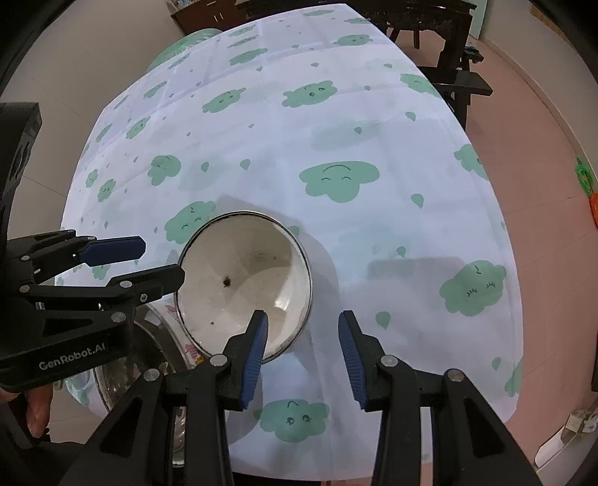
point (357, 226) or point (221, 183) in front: point (357, 226)
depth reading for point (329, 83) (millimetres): 218
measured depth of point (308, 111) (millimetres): 214
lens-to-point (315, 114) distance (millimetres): 212
